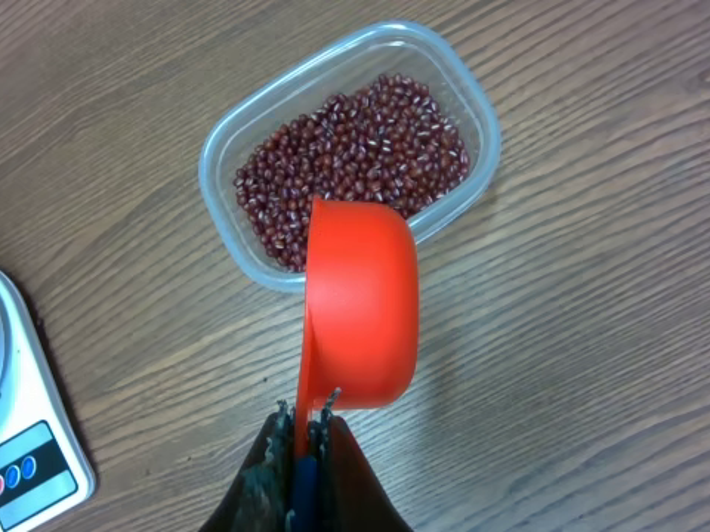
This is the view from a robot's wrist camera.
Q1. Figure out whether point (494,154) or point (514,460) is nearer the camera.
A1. Point (494,154)

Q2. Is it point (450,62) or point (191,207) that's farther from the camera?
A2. Point (191,207)

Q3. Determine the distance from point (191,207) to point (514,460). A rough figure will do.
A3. About 11 inches

